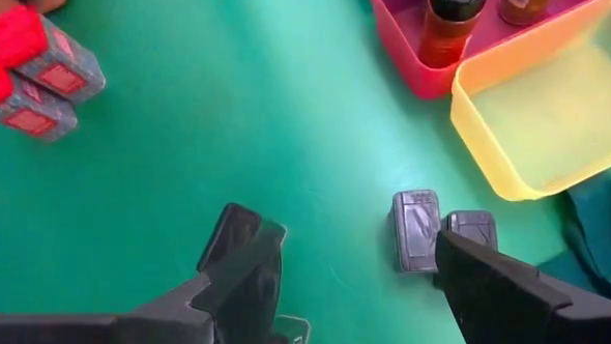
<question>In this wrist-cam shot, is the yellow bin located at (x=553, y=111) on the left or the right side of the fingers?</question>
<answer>right</answer>
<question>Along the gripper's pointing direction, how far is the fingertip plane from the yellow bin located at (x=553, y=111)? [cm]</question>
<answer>23.5 centimeters</answer>
